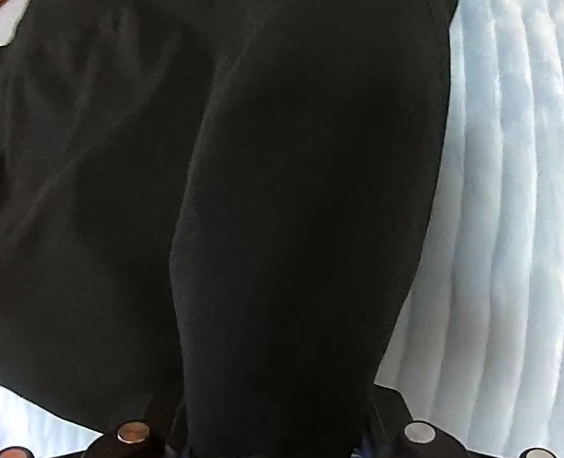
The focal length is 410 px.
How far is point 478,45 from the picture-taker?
176 mm

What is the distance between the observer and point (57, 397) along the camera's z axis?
0.513 ft

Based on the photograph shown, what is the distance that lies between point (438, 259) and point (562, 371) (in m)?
0.07

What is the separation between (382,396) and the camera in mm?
90

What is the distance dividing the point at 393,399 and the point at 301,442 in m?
0.02

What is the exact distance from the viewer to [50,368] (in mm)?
157

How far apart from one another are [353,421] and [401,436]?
0.058ft

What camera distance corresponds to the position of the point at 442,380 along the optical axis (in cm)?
15.2

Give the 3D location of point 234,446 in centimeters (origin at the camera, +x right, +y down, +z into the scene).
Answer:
(-1.1, 5.0, 8.7)

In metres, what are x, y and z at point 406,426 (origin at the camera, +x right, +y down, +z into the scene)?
(0.026, 0.041, 0.077)

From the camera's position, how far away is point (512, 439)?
0.439 feet

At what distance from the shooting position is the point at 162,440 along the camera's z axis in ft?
0.25

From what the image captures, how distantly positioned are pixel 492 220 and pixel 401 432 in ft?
0.38

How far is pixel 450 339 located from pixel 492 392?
0.096 feet

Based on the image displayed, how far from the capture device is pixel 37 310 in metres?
0.17

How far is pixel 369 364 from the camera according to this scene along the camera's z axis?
96 millimetres

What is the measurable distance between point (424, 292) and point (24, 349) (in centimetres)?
18.4

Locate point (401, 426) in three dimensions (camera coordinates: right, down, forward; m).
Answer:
(0.025, 0.042, 0.078)
